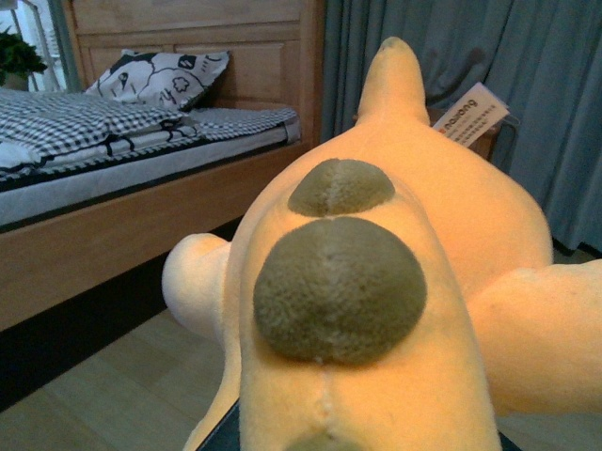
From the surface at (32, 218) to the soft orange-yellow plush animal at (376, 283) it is 82.2 centimeters.
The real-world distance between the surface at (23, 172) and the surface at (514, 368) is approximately 84.4 centimeters.
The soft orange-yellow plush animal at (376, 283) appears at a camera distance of 5.5 centimeters.
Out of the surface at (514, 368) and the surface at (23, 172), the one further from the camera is the surface at (23, 172).
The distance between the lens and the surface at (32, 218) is 69.4 centimeters.
